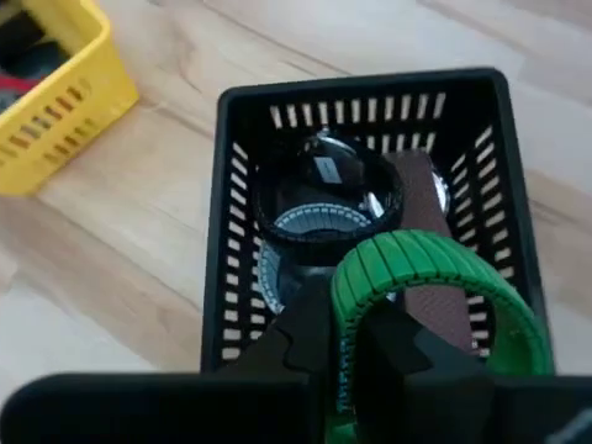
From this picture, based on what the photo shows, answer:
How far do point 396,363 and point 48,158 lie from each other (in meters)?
0.228

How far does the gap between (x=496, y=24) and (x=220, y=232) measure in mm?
190

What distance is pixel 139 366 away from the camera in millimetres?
192

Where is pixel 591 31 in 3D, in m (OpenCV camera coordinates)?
(0.154, -0.099, 0.208)

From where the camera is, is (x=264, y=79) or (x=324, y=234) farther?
(x=264, y=79)

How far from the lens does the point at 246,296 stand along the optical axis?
163mm

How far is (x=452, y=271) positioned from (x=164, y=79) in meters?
0.220

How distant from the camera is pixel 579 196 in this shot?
185mm

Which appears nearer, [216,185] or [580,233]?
[216,185]

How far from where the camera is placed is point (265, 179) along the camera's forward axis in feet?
0.543

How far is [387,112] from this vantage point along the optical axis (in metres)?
0.173

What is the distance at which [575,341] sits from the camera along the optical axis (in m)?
0.167

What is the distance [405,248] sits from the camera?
84mm

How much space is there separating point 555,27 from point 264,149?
0.560 feet

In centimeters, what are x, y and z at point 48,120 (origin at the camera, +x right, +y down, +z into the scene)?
(-12.4, -5.1, 20.0)

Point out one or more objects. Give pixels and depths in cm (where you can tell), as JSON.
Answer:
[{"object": "black block", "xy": [14, 36], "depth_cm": 23.1}, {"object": "black round disc", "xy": [316, 202], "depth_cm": 16.6}, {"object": "green looped band", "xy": [433, 278]}]

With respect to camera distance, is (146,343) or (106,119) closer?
(146,343)

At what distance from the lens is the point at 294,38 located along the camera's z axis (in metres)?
0.236
